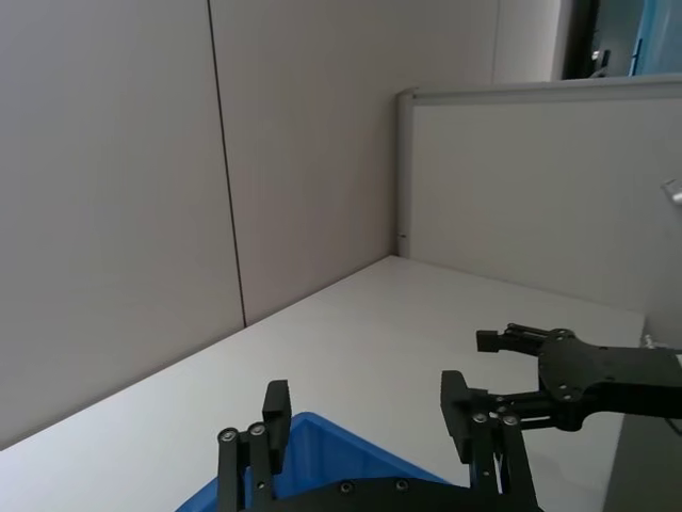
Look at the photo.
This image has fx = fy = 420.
Operator: Is pixel (541,64) in excess of 90cm from the lens? Write 1 for yes and 0 for no.
Robot: 1
Operator: Give me the range from the camera to pixel (559,453). Round it.
Robot: Approx. 41cm
Operator: Find the depth of pixel (190,285). Round it.
Robot: Approx. 56cm
Operator: Range to pixel (578,225)? Round it.
Robot: Approx. 70cm
Operator: What distance is pixel (309,122) from the camera at? Round it.
Robot: Approx. 68cm
Operator: Distance between pixel (644,225) and pixel (541,64) please
Round it.
Robot: Approx. 113cm
Operator: Using depth, how far is pixel (190,285) from pixel (309,122)? Round it.
Robot: Approx. 32cm
Operator: Can you tell how far pixel (644,143) is from the camera? Round it.
Robot: Approx. 61cm
